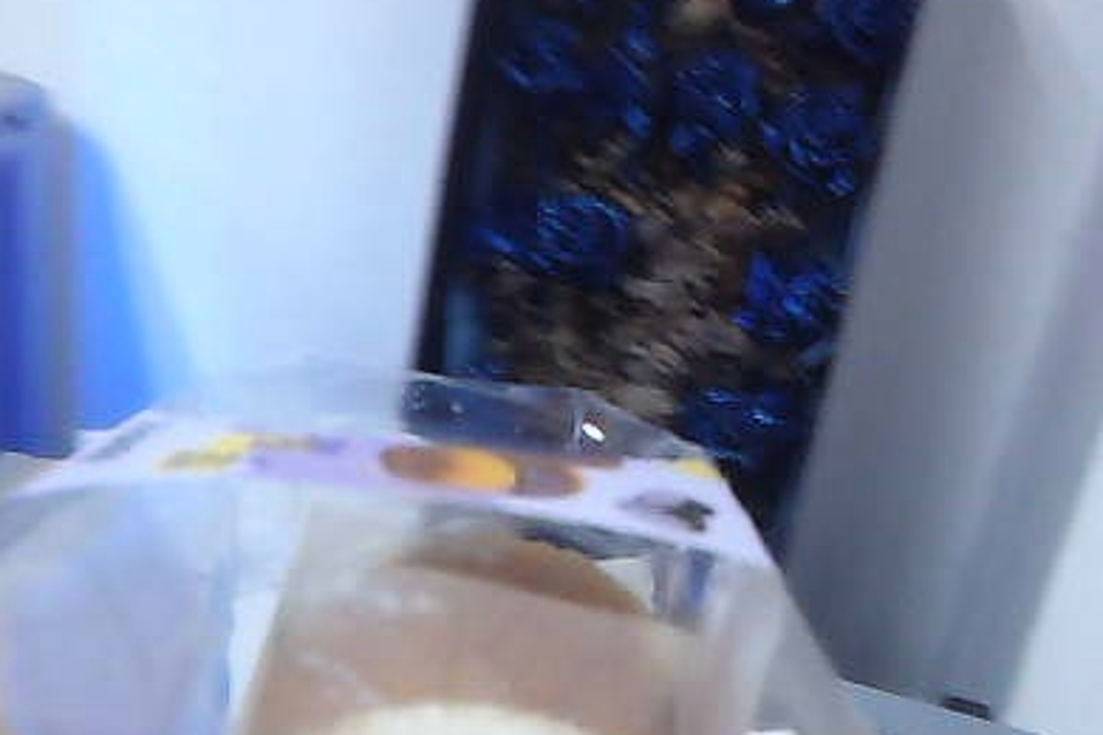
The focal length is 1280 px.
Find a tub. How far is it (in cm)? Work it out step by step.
Pixel: (708, 148)
Opposite edges: (464, 69), (875, 171)
Size in pixels = sqrt((875 - 464)^2 + (171 - 69)^2) = 423 px
Actual size ≈ 20.7 cm
Depth = focal length * actual size / size in pixels = 1280 * 20.7 / 423 = 62.6 cm
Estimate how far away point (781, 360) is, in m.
0.647
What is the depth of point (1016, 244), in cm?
70.5
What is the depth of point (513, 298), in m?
0.671
